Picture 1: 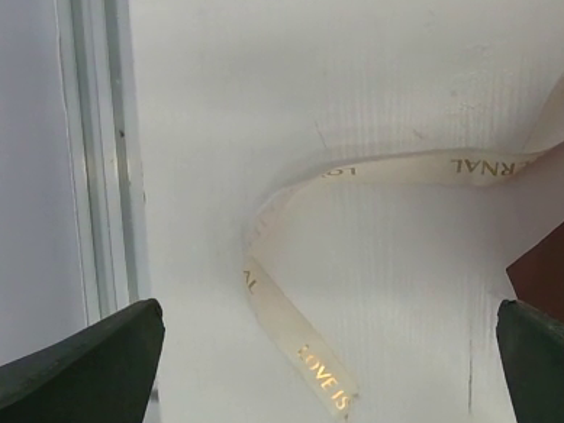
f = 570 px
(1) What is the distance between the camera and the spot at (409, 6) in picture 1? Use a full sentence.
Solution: Looking through the camera, the spot at (409, 6) in picture 1 is about 0.319 m away.
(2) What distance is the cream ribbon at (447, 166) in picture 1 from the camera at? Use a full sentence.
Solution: The distance from the camera to the cream ribbon at (447, 166) in picture 1 is 0.320 m.
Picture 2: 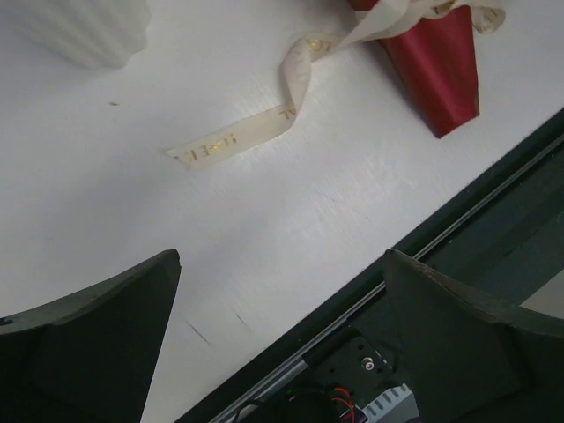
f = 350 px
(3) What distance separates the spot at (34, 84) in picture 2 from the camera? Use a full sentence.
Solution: Along the camera's viewing axis, the spot at (34, 84) in picture 2 is 0.273 m out.
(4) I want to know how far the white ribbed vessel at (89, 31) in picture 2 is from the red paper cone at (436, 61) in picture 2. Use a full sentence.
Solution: The straight-line distance between the white ribbed vessel at (89, 31) in picture 2 and the red paper cone at (436, 61) in picture 2 is 0.269 m.
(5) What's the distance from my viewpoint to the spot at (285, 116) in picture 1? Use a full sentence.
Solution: The camera is separated from the spot at (285, 116) in picture 1 by 0.343 m.
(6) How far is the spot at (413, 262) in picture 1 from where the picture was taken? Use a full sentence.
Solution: The camera sees the spot at (413, 262) in picture 1 at a depth of 0.336 m.
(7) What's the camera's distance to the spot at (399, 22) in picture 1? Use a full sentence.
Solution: The picture puts the spot at (399, 22) in picture 1 at a depth of 0.321 m.
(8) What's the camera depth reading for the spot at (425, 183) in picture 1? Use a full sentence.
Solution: In camera coordinates, the spot at (425, 183) in picture 1 has a depth of 0.327 m.
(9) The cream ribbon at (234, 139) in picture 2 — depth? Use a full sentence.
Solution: In camera coordinates, the cream ribbon at (234, 139) in picture 2 has a depth of 0.312 m.
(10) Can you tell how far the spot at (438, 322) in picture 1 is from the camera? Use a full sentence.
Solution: The spot at (438, 322) in picture 1 sits 0.338 m from the camera.
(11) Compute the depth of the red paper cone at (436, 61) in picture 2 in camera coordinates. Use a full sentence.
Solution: The camera is separated from the red paper cone at (436, 61) in picture 2 by 0.297 m.
